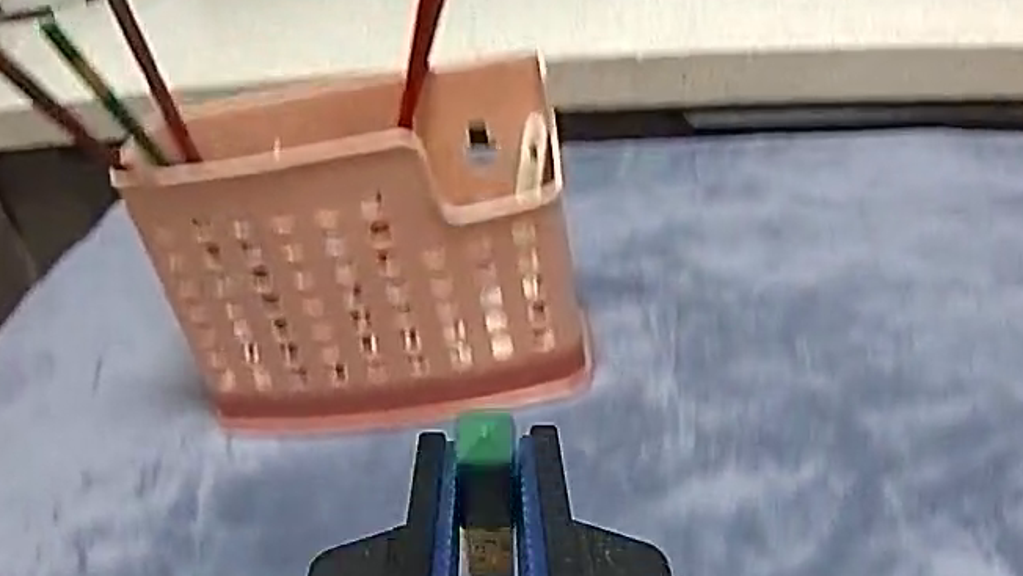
If the two vertical halves of the frame changed places, would the part of the blue cloth at (x=934, y=413) be found to the left of the centre line?
yes
Would the pink perforated utensil holder at (x=349, y=270) have to move rightward in the picture to reach its centre?
yes
Swinging the camera right or left would put the blue cloth at (x=934, y=413) farther from the centre of view. Which is it?
left
